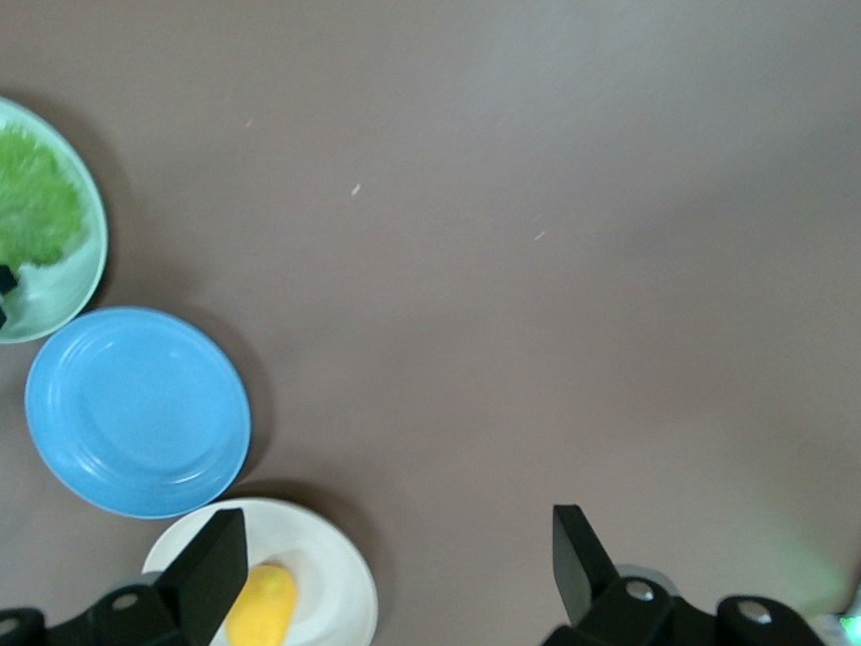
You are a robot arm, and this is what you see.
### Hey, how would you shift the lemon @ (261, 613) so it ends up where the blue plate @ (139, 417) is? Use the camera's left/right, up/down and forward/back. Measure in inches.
left 4.5, up 6.8, forward 0.4

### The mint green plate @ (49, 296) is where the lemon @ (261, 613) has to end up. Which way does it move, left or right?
left

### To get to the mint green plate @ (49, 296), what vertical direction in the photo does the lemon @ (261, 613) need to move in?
up

